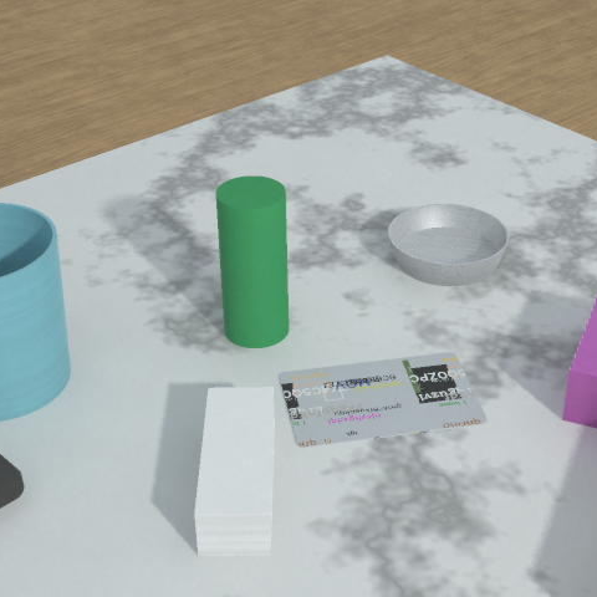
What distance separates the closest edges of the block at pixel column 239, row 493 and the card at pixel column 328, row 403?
0.8 centimeters.
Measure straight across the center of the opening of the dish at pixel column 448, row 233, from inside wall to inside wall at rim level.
6.2 centimeters.
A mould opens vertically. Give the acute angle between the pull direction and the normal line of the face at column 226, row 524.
90 deg.
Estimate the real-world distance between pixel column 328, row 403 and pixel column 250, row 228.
8.7 centimeters.
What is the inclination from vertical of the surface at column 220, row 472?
90 deg.
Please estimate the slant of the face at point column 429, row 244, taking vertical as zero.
90 deg.
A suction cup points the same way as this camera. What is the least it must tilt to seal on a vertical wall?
34 deg.
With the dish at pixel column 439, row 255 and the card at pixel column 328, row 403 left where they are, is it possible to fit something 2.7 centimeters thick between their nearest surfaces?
Yes.
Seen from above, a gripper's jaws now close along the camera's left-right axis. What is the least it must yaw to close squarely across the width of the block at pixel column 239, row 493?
1 deg.
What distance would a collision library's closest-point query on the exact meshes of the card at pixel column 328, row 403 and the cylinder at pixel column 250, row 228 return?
2.3 centimeters.
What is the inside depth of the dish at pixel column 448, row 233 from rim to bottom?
1.2 centimeters.
